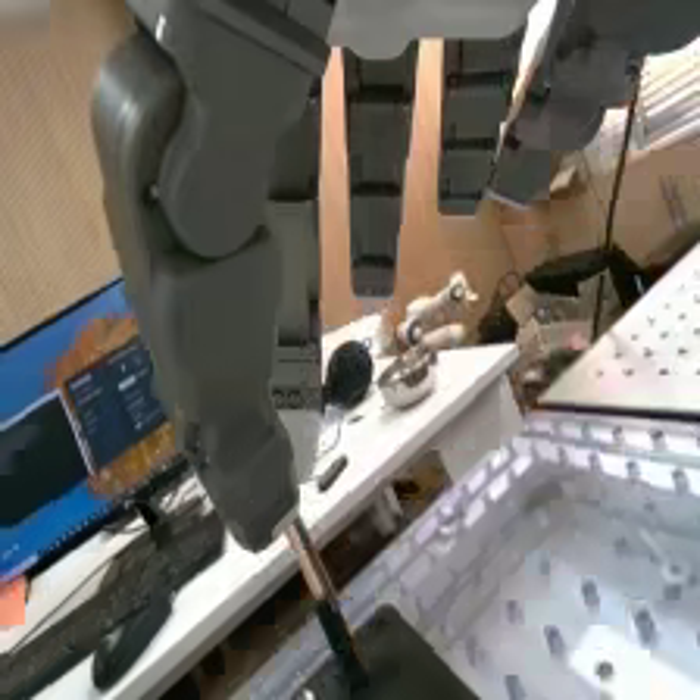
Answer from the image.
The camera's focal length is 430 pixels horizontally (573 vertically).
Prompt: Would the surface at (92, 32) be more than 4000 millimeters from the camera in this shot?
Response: no

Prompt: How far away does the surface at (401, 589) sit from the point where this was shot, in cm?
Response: around 25.9 centimeters

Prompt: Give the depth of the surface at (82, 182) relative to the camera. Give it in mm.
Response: around 2288 millimeters

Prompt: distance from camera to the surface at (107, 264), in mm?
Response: around 2306 millimeters

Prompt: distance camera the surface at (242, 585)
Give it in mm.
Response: around 531 millimeters

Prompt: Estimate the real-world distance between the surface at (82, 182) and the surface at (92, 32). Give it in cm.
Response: around 64.8 centimeters

